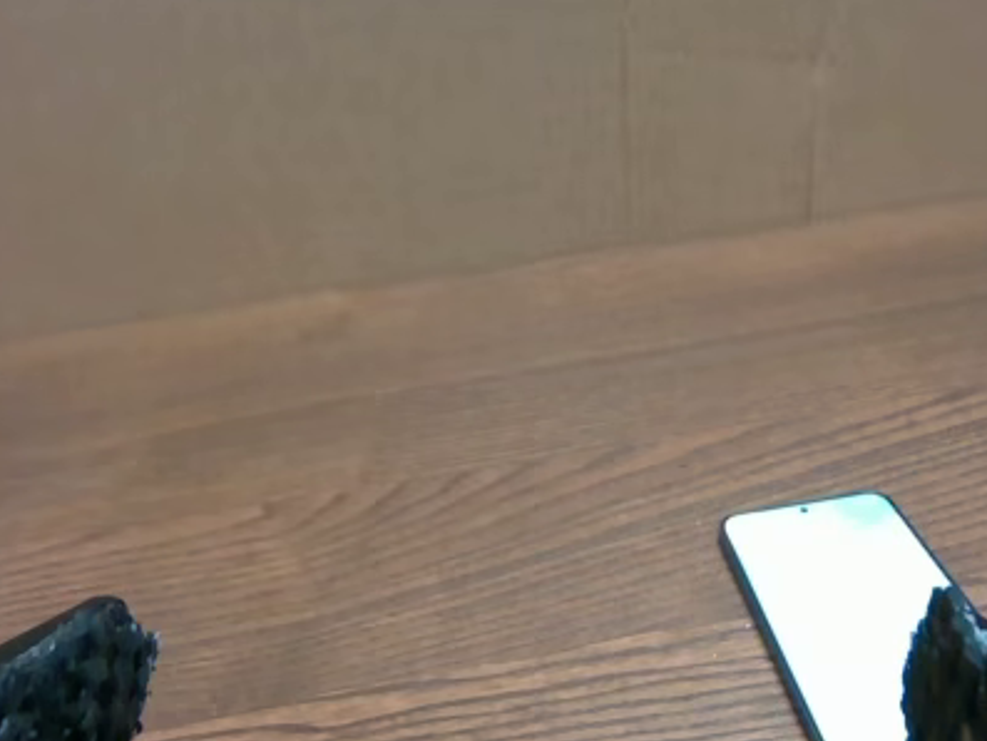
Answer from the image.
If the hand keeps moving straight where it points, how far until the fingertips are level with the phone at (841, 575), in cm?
17.7 cm
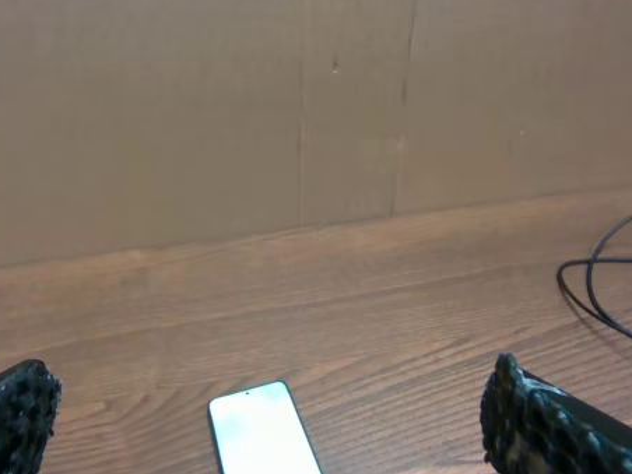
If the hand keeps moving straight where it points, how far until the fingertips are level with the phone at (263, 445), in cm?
18.7 cm
